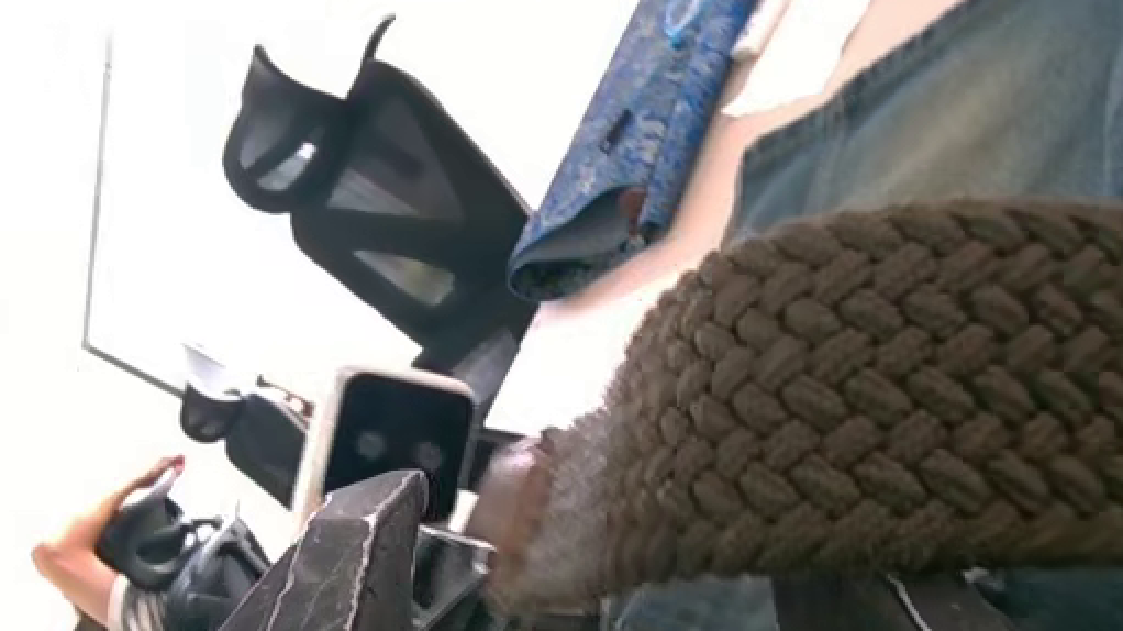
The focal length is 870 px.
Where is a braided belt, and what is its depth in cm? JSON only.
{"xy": [930, 385], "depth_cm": 7.1}
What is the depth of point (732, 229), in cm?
45.7
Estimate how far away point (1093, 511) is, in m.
0.07
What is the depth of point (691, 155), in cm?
58.2
